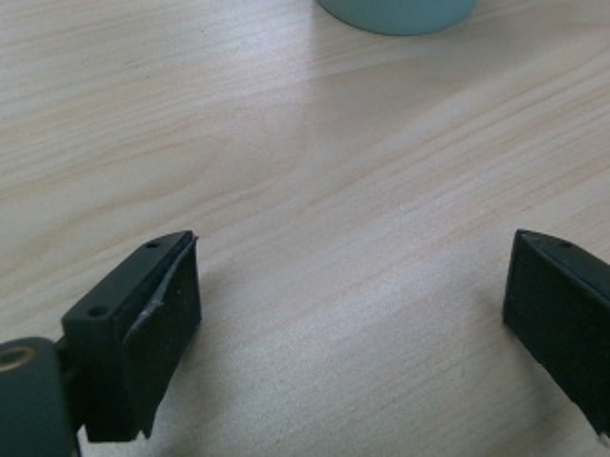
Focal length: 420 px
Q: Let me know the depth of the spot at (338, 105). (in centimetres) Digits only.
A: 14
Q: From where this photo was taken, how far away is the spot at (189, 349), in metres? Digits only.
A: 0.10
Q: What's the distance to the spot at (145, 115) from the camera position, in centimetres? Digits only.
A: 14
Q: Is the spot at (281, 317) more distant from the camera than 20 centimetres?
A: No
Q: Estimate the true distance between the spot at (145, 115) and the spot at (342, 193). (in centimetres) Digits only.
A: 7
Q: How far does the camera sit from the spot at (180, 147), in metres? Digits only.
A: 0.13
